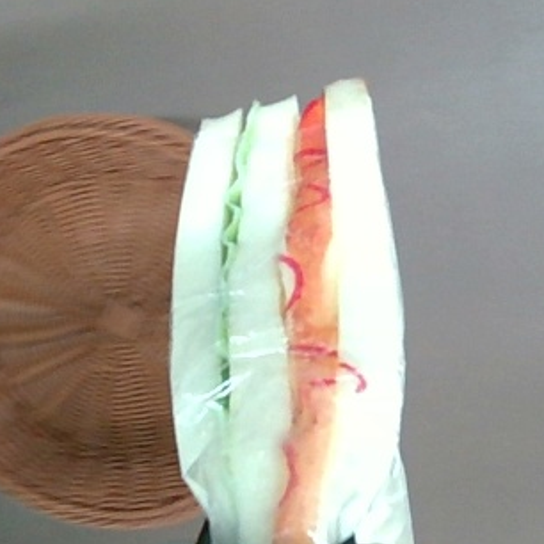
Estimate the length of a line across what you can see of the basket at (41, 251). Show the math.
Actual size: about 27.9 cm
Opposite edges: (44, 122), (50, 514)
Size in pixels = sqrt((50 - 44)^2 + (514 - 122)^2) = 392 px
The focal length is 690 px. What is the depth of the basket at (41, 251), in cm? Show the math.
Distance from the camera = focal length * actual size / size in pixels = 690 * 27.9 / 392 = 49.1 cm
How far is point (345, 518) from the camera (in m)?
0.129
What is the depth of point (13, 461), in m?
0.508
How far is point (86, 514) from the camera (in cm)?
50.0
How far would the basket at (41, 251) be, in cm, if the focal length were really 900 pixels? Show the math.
Distance from the camera = focal length * actual size / size in pixels = 900 * 27.9 / 392 = 64.1 cm
